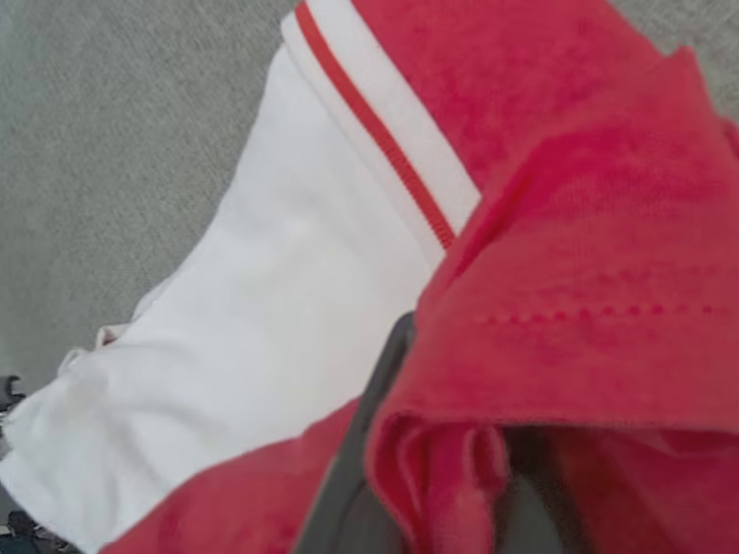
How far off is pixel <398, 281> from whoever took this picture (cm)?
That's 13.4 cm.
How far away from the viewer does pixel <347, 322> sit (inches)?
I'd estimate 5.5 in.
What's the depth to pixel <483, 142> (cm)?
Depth: 12.0 cm.
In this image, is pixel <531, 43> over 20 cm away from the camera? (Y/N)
N
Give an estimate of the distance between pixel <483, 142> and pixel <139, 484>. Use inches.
Somewhere around 4.1 in.
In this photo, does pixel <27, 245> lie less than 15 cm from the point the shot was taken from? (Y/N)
N
